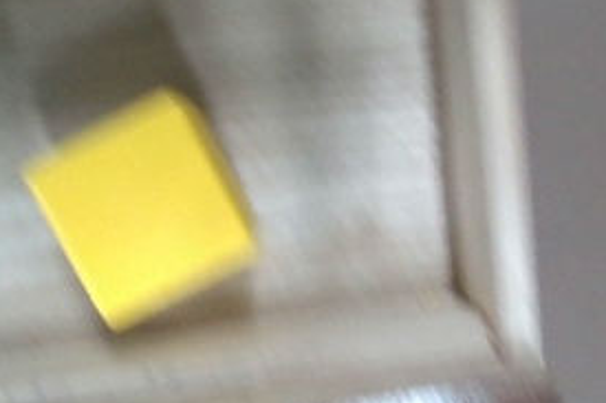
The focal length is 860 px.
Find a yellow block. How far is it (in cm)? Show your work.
Location: (139, 199)
Opposite edges: (65, 252), (225, 164)
Apparent size = √((225 − 65)² + (252 − 164)²) = 183 px
Real size ≈ 5.3 cm
Depth = focal length × real size / apparent size = 860 × 5.3 / 183 = 24.9 cm
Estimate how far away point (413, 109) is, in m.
0.282
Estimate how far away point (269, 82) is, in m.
0.279
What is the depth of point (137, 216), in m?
0.248
